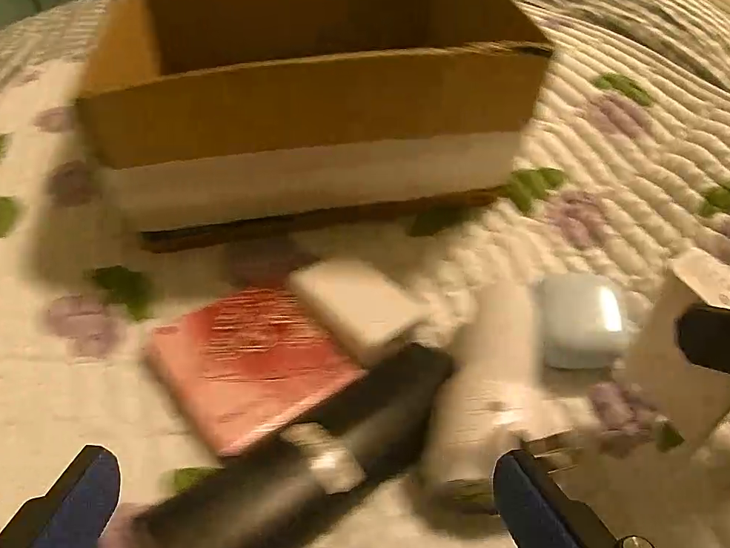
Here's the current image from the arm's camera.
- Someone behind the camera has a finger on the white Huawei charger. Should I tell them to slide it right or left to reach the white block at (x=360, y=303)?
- left
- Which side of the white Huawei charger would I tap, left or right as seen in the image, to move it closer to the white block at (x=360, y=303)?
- right
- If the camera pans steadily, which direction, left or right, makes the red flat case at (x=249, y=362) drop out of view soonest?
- right
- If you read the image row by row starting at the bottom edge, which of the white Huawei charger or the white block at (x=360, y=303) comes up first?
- the white Huawei charger
